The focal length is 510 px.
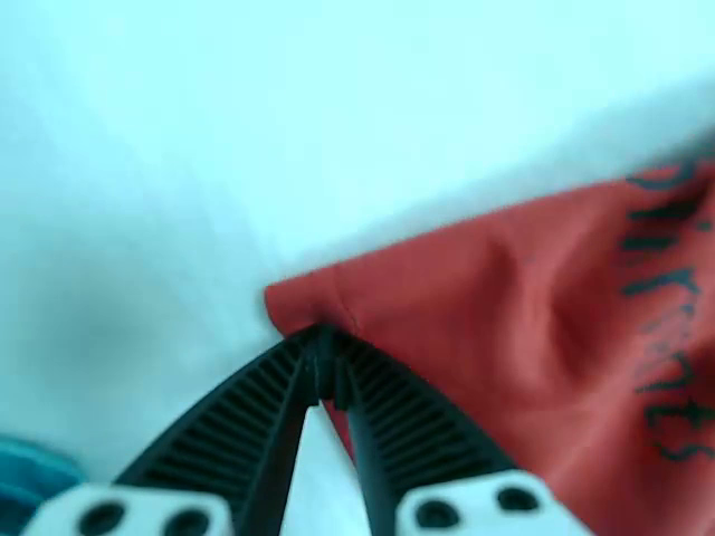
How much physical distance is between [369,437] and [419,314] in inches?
1.85

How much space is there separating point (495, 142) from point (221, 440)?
0.086 m

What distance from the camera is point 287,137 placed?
111 millimetres

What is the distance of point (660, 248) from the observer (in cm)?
12.9

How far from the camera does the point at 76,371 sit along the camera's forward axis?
0.437 feet

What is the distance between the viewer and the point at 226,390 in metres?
0.102

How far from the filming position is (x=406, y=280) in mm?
129

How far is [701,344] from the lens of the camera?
0.137 meters

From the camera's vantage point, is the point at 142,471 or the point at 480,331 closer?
the point at 142,471

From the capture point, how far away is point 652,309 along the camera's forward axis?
131 millimetres

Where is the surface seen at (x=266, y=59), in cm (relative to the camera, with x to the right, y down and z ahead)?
(-1.6, -4.1, 10.3)

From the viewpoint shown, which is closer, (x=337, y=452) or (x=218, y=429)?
(x=218, y=429)

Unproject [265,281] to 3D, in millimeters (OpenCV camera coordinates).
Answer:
(-20, 5, 128)

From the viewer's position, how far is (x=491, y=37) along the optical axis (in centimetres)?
10.7

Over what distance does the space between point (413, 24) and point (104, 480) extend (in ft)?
0.488

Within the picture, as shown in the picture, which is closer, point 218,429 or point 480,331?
point 218,429

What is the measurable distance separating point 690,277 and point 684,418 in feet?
0.153

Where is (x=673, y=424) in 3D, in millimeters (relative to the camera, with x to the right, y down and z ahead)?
(96, 48, 149)

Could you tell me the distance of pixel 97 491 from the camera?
7.5cm

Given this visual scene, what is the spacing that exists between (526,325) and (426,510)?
0.228 feet

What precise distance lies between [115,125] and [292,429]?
0.072 meters
